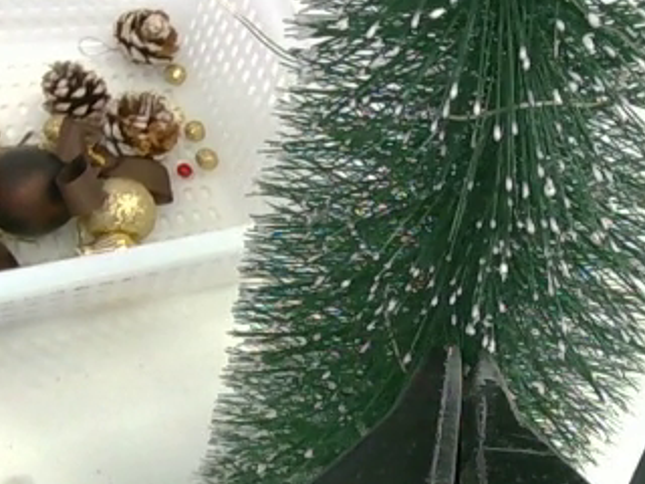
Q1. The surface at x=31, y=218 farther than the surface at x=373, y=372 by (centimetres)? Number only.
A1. 27

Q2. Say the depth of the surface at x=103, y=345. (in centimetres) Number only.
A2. 44

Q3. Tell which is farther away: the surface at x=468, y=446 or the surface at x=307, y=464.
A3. surface at x=307, y=464

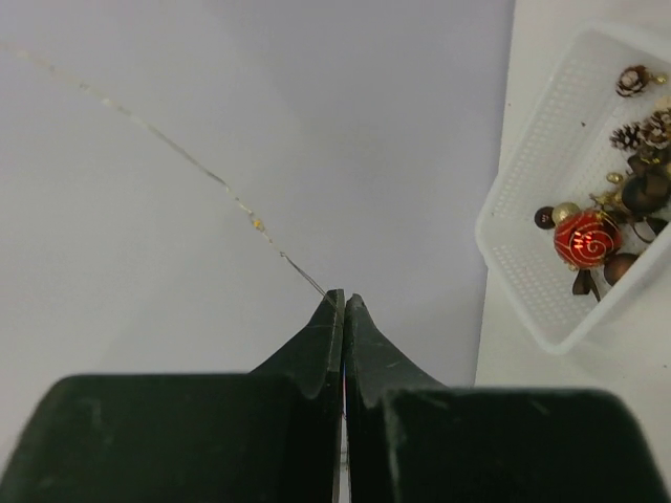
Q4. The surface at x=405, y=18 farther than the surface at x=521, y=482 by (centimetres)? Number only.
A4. 70

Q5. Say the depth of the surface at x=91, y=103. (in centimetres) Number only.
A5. 64

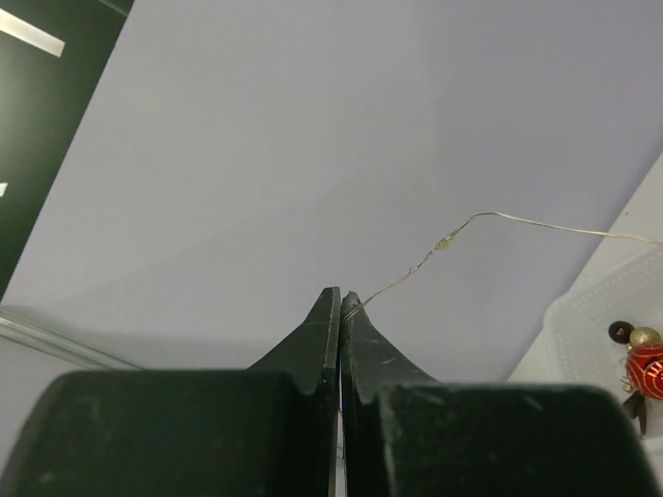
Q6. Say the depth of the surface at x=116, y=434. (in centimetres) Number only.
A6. 3

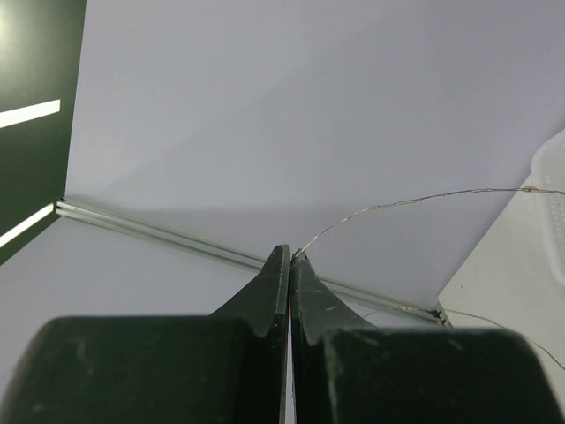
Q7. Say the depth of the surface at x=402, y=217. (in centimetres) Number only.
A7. 79

